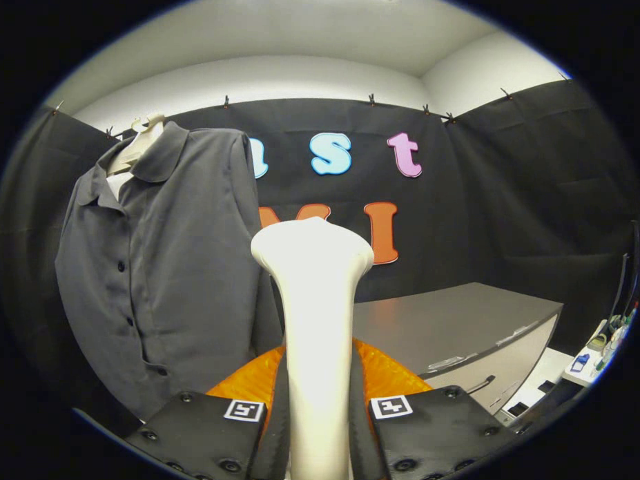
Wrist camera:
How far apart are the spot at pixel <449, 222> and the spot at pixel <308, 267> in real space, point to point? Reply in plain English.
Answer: distance from the spot at pixel <449, 222> to the spot at pixel <308, 267> is roughly 121.5cm
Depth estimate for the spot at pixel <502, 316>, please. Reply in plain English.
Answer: The spot at pixel <502, 316> has a depth from the camera of 29.5cm.
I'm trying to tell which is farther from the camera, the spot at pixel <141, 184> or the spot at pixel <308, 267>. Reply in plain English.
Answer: In terms of distance to the camera, between the spot at pixel <141, 184> and the spot at pixel <308, 267> the larger belongs to the spot at pixel <141, 184>.
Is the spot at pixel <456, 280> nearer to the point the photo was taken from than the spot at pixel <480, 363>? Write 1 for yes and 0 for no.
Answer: 0
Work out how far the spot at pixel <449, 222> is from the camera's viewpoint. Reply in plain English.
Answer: The estimated depth of the spot at pixel <449, 222> from the camera is 110.2cm.
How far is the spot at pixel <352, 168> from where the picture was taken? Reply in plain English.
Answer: The spot at pixel <352, 168> sits 103.1cm from the camera.
